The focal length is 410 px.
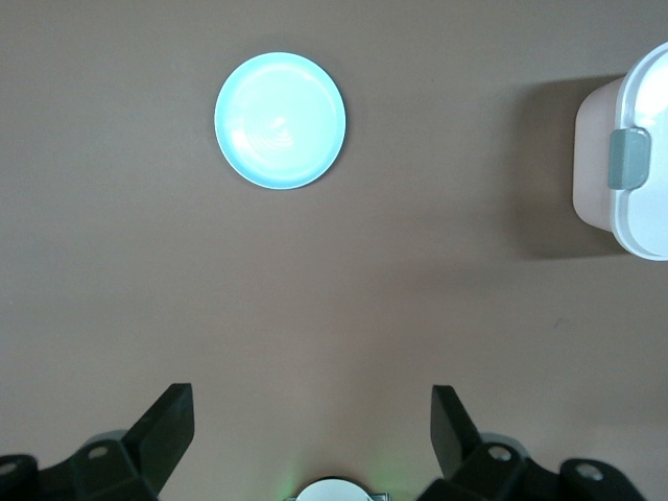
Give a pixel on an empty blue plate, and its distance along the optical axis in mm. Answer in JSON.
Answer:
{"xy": [280, 120], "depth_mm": 577}

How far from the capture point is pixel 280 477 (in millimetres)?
715

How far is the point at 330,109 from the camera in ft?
1.867

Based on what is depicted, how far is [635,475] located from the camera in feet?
2.290

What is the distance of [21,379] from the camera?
68.3cm

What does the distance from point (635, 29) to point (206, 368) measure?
80.8cm

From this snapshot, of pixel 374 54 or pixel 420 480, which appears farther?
pixel 420 480

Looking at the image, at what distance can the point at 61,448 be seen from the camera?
0.711 meters

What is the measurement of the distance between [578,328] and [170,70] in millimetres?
734

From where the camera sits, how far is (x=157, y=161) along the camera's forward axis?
601 millimetres

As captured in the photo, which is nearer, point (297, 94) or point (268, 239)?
point (297, 94)

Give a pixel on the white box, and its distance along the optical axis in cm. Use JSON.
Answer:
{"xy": [639, 209], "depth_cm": 44.8}

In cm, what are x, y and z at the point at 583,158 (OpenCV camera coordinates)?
(33.4, -13.1, 54.2)

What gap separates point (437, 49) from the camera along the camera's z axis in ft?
1.836

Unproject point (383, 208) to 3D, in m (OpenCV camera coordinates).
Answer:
(0.069, -0.070, 0.609)

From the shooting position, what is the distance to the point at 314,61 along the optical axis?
566 millimetres

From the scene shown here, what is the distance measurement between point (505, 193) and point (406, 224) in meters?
0.153

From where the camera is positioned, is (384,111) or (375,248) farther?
(375,248)

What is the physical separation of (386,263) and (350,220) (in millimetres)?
87
